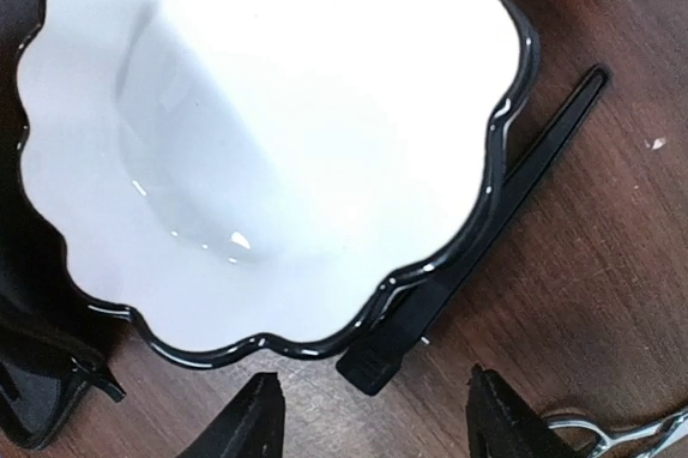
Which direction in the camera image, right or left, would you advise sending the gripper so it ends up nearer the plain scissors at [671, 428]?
Right.
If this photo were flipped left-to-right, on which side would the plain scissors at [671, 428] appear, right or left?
Left.
